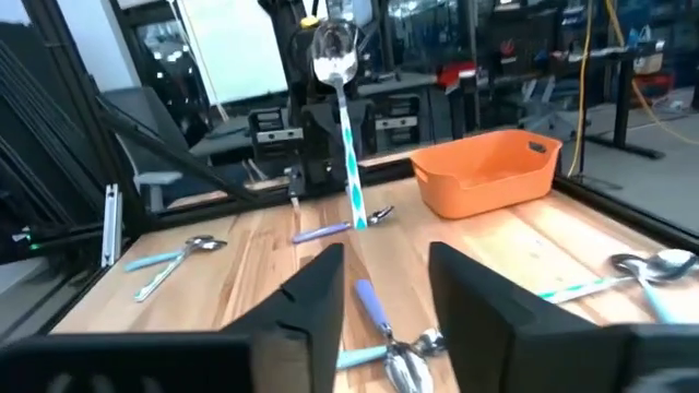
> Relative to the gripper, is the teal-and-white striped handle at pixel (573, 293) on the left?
no
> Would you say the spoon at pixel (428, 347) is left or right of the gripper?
right
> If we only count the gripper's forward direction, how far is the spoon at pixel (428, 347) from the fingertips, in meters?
0.149 meters
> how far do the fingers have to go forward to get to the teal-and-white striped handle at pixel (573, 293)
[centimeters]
18.7 centimeters
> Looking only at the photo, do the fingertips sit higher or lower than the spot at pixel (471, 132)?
lower
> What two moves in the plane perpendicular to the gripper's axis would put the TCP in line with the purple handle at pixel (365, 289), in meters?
0.001 meters left, 0.181 meters down
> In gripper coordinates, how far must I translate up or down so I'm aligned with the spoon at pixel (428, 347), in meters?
0.178 meters down
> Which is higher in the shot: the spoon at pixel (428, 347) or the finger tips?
the finger tips
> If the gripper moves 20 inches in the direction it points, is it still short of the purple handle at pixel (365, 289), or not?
no
